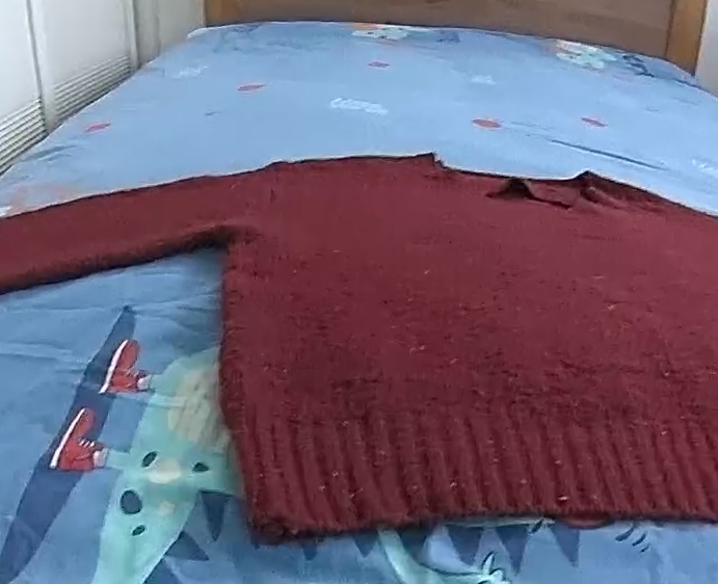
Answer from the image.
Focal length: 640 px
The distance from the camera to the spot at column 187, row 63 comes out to 1186mm.
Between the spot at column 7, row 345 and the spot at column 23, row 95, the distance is 1067mm.
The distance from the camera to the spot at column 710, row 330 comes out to 395mm.
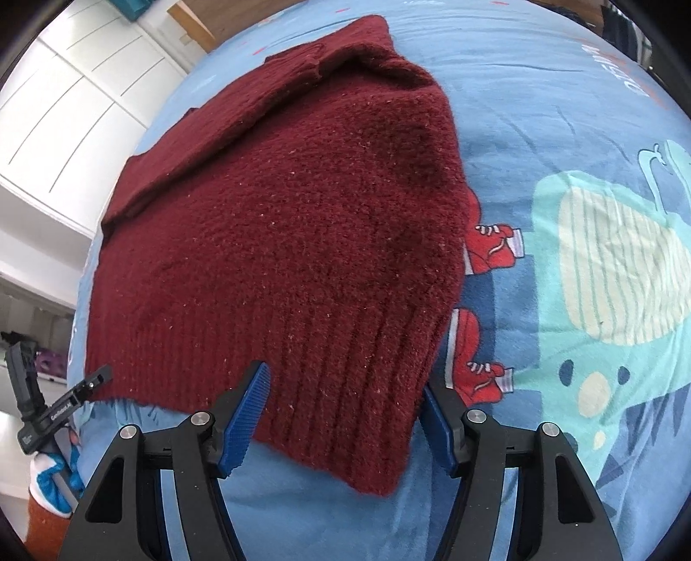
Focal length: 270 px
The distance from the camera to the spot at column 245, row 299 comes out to 151mm.
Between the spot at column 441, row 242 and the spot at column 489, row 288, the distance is 33mm.
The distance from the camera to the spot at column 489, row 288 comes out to 109mm.
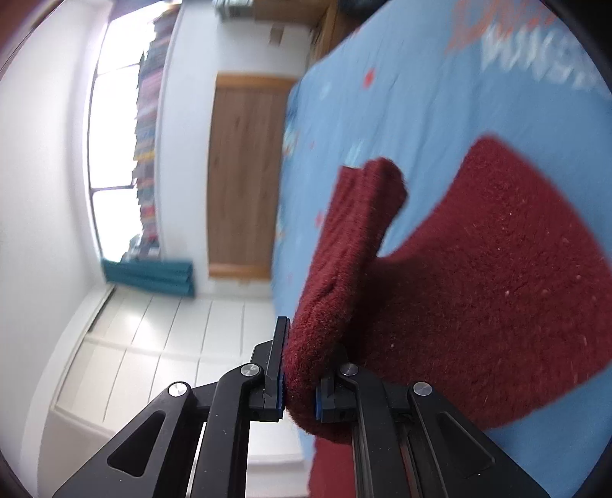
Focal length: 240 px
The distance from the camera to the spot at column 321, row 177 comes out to 670mm.
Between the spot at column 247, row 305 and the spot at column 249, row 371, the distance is 2128mm.
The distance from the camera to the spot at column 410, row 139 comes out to 261mm.
